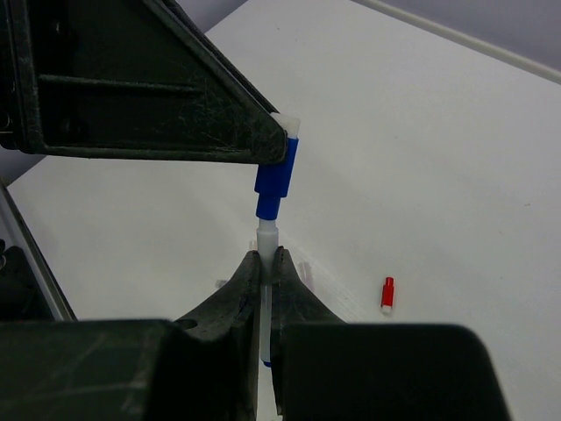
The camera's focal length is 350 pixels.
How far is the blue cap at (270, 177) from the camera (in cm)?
13.8
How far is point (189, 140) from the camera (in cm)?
12.1
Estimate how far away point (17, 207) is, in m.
0.58
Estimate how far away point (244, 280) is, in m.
0.11
